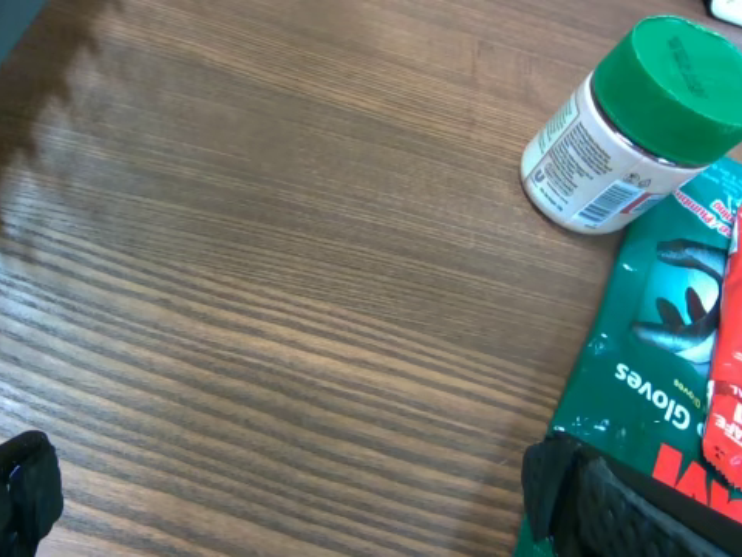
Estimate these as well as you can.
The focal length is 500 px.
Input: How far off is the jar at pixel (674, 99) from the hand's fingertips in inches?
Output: 8.2 in
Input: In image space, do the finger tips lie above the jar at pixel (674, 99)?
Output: no
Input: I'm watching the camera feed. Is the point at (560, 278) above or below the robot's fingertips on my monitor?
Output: above
